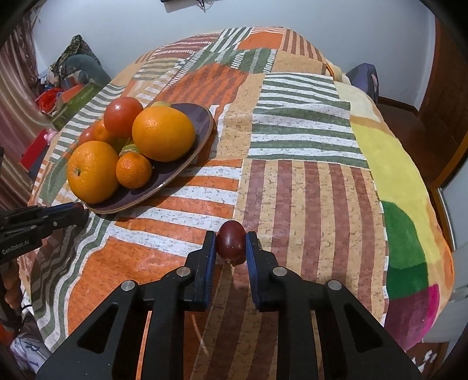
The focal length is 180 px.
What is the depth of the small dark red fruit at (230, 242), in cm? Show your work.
Physical size ≈ 2.8 cm
Edge pixels: (230, 220), (230, 261)
Size in the image = 261 − 220 = 41 px
Distance = focal length × physical size ÷ size in the image = 180 × 2.8 ÷ 41 = 12.3 cm
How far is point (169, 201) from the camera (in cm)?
15.3
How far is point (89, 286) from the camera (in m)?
0.099
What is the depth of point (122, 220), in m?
0.153
